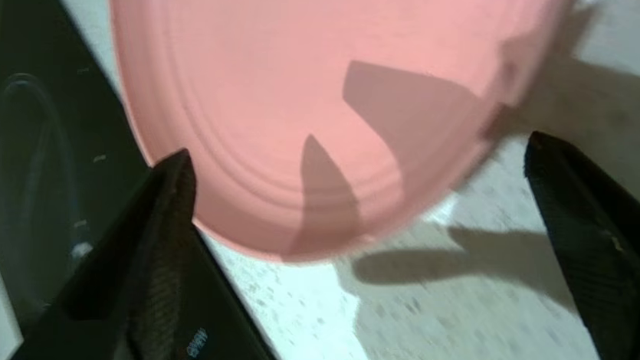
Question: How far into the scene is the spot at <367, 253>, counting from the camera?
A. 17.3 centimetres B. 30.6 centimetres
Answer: A

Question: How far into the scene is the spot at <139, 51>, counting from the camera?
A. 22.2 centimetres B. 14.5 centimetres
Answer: A

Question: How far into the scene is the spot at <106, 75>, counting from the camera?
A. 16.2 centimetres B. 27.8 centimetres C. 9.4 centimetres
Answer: B

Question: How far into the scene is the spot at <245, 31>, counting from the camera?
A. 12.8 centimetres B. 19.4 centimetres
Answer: B

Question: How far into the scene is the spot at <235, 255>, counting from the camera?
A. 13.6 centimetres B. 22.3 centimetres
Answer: B

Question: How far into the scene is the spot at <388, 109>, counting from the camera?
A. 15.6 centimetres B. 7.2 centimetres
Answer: A

